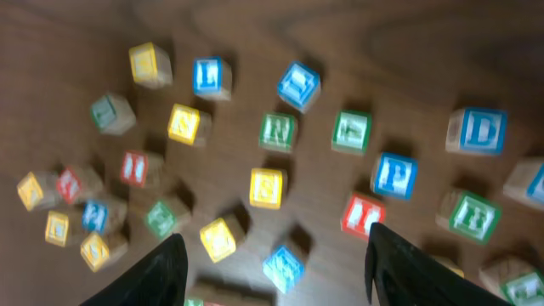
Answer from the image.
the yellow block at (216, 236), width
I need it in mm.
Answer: It measures about 31 mm.
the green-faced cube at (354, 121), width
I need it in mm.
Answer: It measures about 30 mm.
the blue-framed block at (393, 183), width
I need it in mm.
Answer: It measures about 31 mm.
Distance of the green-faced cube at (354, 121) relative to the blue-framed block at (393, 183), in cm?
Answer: Best guess: 6 cm.
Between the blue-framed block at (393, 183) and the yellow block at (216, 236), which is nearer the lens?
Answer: That would be the blue-framed block.
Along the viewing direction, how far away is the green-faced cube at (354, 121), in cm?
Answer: Its depth is about 24 cm.
